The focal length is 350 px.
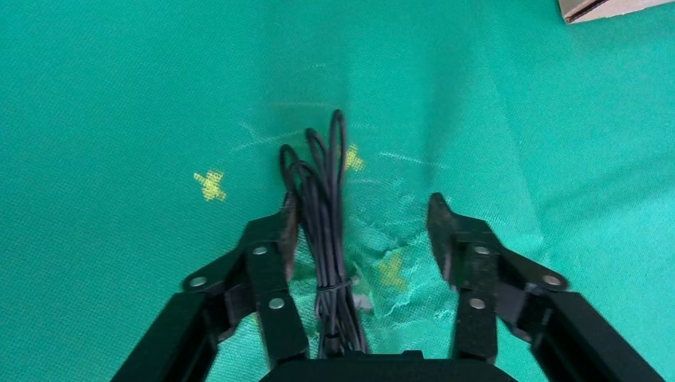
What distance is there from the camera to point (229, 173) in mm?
157

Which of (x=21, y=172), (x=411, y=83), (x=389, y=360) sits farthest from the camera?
(x=411, y=83)

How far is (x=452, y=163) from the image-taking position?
18.0 cm

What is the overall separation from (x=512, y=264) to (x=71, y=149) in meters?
0.173

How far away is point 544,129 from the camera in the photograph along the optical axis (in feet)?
0.637

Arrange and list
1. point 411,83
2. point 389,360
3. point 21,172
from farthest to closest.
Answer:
point 411,83 > point 21,172 > point 389,360

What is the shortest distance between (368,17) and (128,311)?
0.573ft

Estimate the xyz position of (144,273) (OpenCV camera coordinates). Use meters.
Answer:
(-0.082, 0.035, 0.148)

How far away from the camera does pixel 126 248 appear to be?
5.79 inches

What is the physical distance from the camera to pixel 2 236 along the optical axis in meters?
0.138

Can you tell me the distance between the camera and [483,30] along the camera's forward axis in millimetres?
189

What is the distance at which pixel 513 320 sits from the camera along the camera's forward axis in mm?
108

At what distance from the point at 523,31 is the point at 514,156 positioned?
72 millimetres

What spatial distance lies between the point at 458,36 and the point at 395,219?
0.343ft

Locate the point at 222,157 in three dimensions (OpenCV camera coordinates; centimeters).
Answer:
(-5.2, -1.5, 15.7)

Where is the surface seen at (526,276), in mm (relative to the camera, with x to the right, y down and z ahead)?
(56, 25, 101)

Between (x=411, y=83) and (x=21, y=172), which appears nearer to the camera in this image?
(x=21, y=172)

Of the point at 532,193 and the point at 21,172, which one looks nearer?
the point at 21,172

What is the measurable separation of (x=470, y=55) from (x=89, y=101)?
0.184 metres

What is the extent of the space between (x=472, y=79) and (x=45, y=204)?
0.207m

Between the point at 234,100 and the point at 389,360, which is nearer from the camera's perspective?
the point at 389,360

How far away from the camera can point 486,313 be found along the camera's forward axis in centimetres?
8.6

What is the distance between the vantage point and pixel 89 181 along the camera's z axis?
0.476 ft
